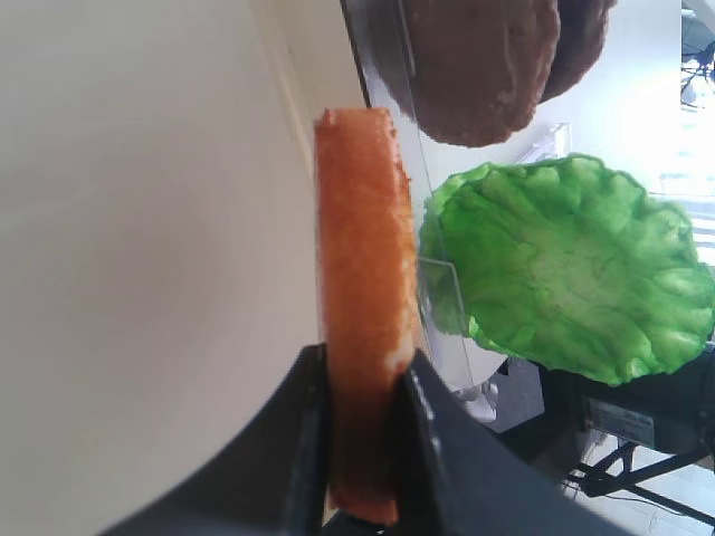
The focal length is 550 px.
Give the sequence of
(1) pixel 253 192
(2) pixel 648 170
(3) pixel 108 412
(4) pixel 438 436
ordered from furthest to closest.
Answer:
(2) pixel 648 170
(1) pixel 253 192
(3) pixel 108 412
(4) pixel 438 436

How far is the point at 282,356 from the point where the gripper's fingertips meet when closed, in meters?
0.110

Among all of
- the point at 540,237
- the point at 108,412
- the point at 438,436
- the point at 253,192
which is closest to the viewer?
the point at 438,436

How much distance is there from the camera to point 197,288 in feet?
0.630

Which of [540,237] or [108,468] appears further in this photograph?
[540,237]

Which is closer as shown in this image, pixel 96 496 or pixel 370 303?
pixel 370 303

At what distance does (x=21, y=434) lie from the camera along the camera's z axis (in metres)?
0.160

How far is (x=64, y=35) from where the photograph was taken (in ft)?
0.495

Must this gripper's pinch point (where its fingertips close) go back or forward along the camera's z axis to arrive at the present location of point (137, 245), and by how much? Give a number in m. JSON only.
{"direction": "forward", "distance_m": 0.054}

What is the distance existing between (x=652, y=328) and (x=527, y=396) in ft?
0.901

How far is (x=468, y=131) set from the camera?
0.654 feet

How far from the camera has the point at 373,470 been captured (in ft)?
0.322

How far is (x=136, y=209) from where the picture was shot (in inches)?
6.80

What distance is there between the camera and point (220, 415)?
0.683 ft

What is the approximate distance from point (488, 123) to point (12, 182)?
146mm

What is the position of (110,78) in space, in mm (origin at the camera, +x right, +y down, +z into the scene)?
(-73, -48, 161)

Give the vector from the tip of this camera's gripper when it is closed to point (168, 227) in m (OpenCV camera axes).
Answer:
(-0.064, -0.033, 0.060)

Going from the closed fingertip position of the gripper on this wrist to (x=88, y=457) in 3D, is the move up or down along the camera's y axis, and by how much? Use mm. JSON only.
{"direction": "down", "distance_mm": 40}

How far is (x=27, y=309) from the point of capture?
0.156 meters

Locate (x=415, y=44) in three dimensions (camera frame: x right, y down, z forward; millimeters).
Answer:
(21, -74, 204)

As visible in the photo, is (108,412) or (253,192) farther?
(253,192)

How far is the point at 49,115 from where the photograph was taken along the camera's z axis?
15.2 centimetres

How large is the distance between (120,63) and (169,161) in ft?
0.105

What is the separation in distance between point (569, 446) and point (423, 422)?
1.441ft

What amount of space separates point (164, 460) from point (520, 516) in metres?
0.166

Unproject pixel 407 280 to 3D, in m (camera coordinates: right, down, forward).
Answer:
(0.008, 0.006, 0.094)

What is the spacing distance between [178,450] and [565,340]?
179mm
